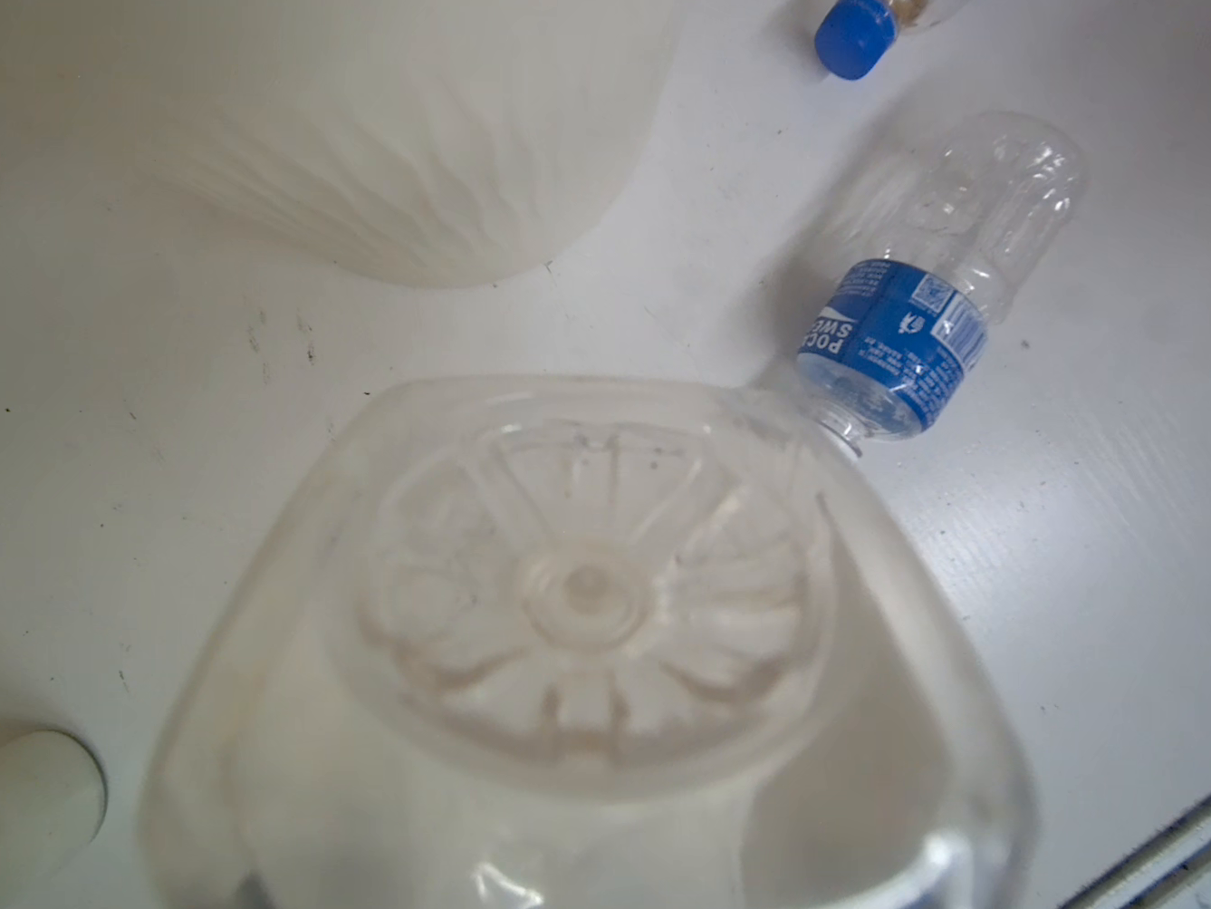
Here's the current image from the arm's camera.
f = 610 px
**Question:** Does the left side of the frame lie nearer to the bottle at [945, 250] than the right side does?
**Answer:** No

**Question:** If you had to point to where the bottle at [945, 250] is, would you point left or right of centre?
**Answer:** Right

